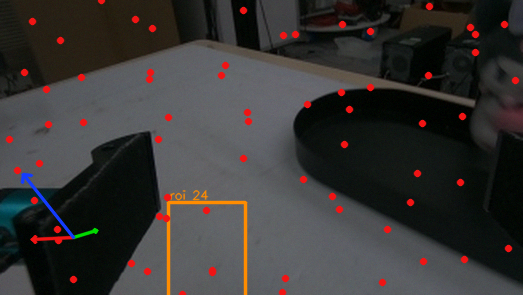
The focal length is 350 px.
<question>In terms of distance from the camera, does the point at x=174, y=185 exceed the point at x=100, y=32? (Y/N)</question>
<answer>N</answer>
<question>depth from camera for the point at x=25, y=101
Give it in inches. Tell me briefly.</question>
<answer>Roughly 22.3 inches from the viewpoint.</answer>
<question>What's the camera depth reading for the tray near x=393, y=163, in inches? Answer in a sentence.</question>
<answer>The depth is 12.2 inches.</answer>
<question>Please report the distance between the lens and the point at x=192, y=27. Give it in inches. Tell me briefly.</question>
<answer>Approximately 95.9 inches.</answer>
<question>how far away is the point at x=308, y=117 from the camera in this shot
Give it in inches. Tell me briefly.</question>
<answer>Roughly 14.5 inches.</answer>
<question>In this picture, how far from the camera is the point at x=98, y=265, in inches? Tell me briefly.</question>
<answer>2.7 inches or so.</answer>
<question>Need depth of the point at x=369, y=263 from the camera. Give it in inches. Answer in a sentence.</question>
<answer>It's about 8.9 inches away.</answer>
